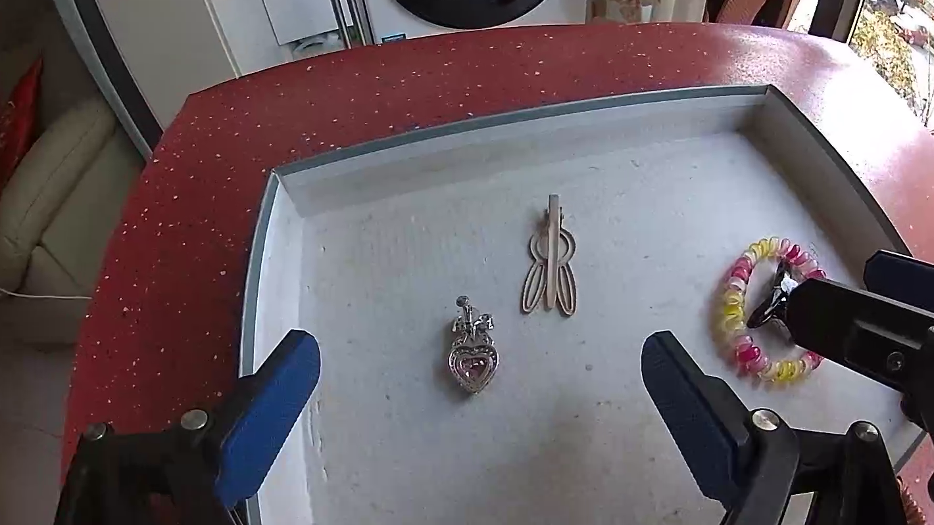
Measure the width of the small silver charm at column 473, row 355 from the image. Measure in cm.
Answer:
Probably around 1.5 cm.
